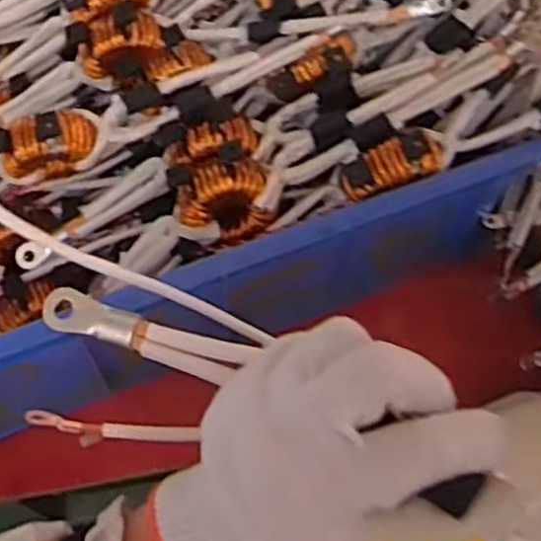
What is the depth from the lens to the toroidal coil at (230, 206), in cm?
60.2
